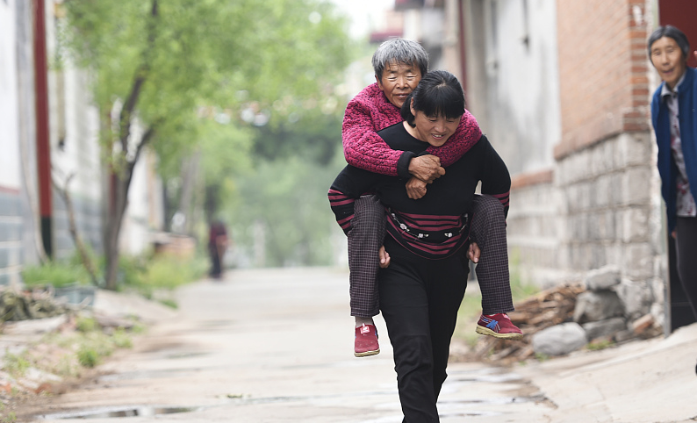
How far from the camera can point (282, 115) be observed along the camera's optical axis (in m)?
57.3

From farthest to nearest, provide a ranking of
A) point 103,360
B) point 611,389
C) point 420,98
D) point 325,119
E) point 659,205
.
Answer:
point 325,119 → point 103,360 → point 659,205 → point 611,389 → point 420,98

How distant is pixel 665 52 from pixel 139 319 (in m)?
15.6

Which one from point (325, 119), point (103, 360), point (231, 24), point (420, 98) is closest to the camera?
point (420, 98)

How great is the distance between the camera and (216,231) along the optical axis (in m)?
57.5

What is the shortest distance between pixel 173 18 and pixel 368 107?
73.0ft

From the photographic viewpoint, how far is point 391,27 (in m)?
73.8

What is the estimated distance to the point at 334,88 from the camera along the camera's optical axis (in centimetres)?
6240

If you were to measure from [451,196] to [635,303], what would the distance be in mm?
8506

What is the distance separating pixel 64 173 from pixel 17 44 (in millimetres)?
7123

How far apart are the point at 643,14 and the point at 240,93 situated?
32106 mm

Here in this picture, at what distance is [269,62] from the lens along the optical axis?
4611 cm

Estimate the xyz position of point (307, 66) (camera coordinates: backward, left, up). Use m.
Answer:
(-53.43, 1.04, 3.69)

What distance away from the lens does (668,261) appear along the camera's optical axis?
14569 millimetres

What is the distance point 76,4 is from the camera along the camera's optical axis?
107 ft

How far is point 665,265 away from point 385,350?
5.81m

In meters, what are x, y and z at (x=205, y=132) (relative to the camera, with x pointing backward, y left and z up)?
(-47.59, 3.23, 1.78)

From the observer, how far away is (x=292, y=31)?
50.6 m

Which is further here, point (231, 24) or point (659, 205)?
point (231, 24)

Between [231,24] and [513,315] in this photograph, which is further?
[231,24]

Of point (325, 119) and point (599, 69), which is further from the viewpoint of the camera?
point (325, 119)

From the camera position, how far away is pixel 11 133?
85.3ft

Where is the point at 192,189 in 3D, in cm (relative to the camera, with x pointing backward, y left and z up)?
(-7299, 541, 78)
